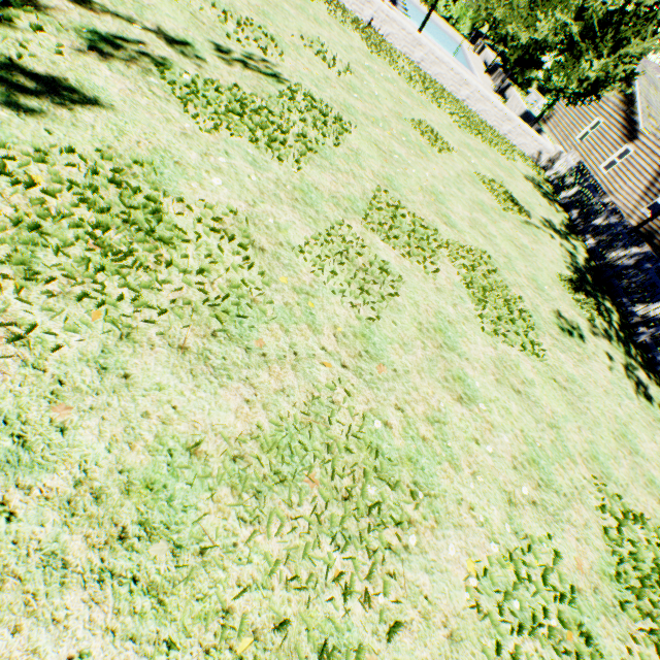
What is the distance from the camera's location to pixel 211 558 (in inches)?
80.2

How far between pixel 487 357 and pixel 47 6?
7249 mm

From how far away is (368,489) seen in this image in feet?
9.00

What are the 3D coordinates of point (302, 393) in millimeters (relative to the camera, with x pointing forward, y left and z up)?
(2961, 245, -569)

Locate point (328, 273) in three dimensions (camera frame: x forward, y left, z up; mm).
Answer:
(4008, 19, 683)

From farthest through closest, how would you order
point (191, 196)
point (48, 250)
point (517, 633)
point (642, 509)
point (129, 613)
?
1. point (642, 509)
2. point (191, 196)
3. point (517, 633)
4. point (48, 250)
5. point (129, 613)

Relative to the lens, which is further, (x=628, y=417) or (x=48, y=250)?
(x=628, y=417)

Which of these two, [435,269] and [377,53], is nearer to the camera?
[435,269]

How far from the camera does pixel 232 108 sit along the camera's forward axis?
477 centimetres

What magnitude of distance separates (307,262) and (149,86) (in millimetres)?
3100

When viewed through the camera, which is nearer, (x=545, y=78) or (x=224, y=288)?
(x=224, y=288)

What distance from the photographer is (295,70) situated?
22.8 ft

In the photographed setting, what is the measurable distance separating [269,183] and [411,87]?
1028 cm

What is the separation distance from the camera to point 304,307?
3521 mm

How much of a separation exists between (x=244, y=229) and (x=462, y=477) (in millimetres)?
3479

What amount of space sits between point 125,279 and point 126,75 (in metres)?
3.21

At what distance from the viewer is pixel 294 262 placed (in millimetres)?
3816

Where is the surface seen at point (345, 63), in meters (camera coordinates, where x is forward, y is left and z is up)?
(9.05, -0.44, 7.31)

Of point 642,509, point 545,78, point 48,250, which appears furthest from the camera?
point 545,78

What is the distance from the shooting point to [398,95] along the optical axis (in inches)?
394

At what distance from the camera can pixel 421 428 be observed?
3.43 m

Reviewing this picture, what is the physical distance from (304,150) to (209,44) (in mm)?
2654

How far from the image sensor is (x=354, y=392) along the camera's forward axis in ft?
10.7
